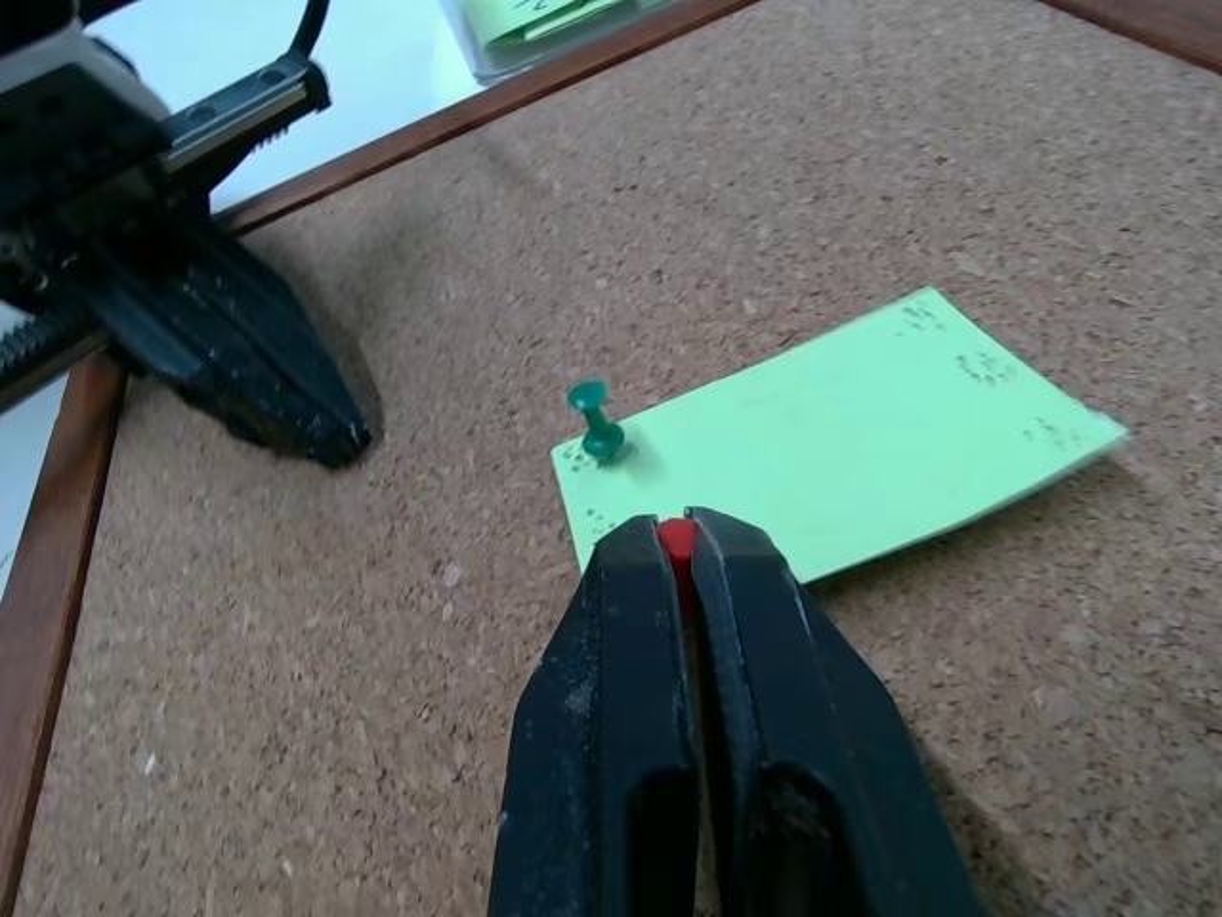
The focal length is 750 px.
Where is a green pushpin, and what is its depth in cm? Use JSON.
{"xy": [596, 426], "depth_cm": 12.8}
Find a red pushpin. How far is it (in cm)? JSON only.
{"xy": [673, 541], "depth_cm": 9.6}
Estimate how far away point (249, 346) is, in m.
0.153
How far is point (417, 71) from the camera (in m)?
0.290
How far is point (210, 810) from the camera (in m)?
0.116
